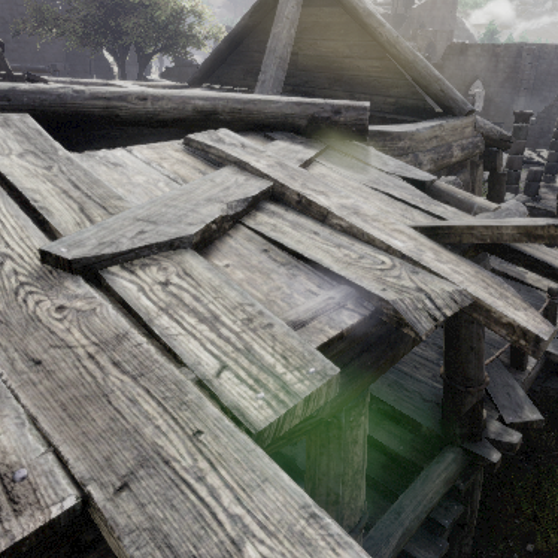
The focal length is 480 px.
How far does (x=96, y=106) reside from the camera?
5.38m

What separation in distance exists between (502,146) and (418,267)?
8.92 meters

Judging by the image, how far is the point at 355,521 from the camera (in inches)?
141

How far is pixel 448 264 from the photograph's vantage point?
295cm

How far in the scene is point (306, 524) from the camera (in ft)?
5.19

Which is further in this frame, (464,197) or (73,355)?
(464,197)

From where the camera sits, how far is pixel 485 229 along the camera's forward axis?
3141 millimetres

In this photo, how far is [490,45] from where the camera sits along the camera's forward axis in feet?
119

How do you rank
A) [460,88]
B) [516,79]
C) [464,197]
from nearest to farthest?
[464,197] < [516,79] < [460,88]

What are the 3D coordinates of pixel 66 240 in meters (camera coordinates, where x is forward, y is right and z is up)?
(2.50, -1.02, 0.21)

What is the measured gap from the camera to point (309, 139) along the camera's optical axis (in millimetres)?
4986

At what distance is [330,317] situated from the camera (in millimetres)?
2466

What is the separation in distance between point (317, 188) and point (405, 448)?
354 centimetres

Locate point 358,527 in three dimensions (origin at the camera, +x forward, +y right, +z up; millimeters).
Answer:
(3567, 590, -1716)

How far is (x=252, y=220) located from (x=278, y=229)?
199 mm

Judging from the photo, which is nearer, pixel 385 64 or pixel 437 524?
pixel 437 524

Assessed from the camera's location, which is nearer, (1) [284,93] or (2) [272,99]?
(2) [272,99]

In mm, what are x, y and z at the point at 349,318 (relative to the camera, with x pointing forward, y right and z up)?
(2477, 377, -192)

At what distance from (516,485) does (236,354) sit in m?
6.76

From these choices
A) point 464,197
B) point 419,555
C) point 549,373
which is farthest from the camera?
point 549,373

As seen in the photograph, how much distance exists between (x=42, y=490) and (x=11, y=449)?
0.19 metres

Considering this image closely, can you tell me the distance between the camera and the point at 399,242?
3.07m

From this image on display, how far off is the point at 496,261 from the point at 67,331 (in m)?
9.38
